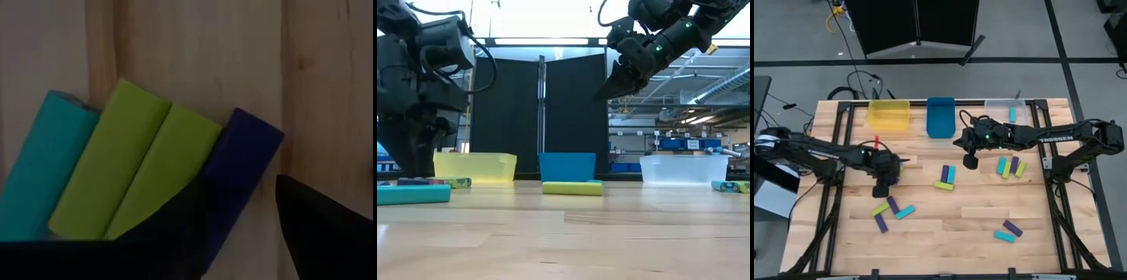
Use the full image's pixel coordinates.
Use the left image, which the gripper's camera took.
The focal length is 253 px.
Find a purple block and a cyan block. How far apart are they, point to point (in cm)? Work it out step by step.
Purple block: pixel (237, 159), depth ≈ 10.7 cm
Cyan block: pixel (33, 171), depth ≈ 10.9 cm
Difference in the image plane ≈ 8.9 cm
Depth difference = 10.9 - 10.7 = 0.2 cm
Total distance = sqrt(difference in the image plane^2 + depth difference^2) = sqrt(8.9^2 + 0.2^2) = 8.9 cm
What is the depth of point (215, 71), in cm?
12.0
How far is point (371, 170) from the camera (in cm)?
12.4
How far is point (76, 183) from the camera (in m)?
0.110
